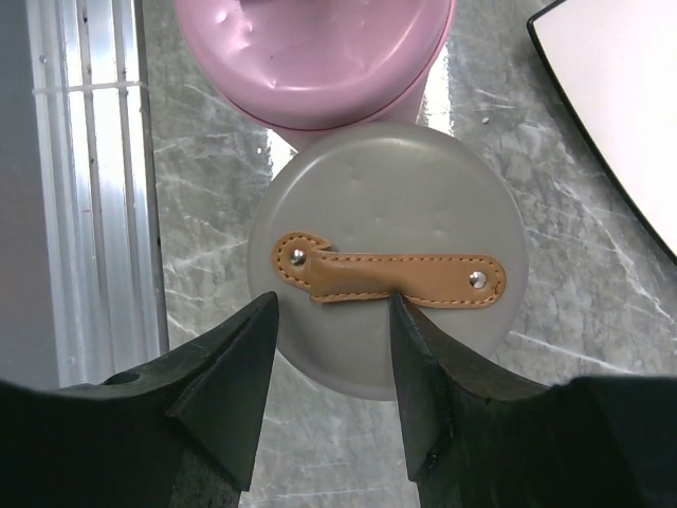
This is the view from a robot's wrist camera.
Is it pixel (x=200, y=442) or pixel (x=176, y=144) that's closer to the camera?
pixel (x=200, y=442)
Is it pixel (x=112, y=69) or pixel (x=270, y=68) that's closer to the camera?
pixel (x=270, y=68)
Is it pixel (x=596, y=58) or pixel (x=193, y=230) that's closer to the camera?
pixel (x=596, y=58)
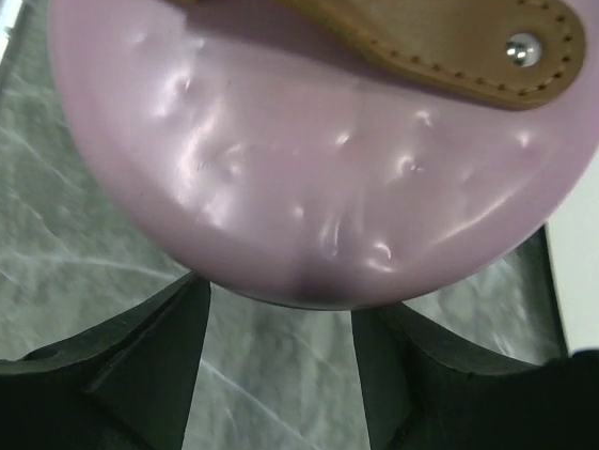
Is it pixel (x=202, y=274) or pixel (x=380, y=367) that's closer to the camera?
pixel (x=202, y=274)
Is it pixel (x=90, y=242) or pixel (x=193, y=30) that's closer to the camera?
pixel (x=193, y=30)
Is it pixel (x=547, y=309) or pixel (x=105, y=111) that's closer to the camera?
pixel (x=105, y=111)
